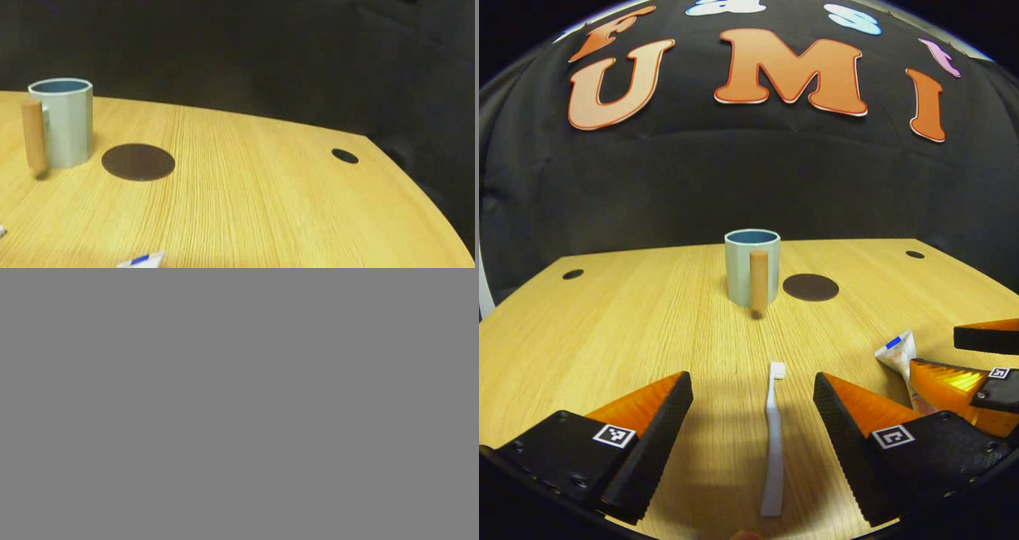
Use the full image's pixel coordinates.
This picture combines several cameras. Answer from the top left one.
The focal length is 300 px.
From the lens, the point at 207,182 is about 32.2 centimetres away.
Checking the point at 158,37 against the cup @ 62,122, the one with less depth is the cup @ 62,122.
Relative to the camera, the point at 354,53 sits at a depth of 52.3 centimetres.
In the depth comparison of the point at 207,29 and the point at 15,125, the closer one is the point at 15,125.
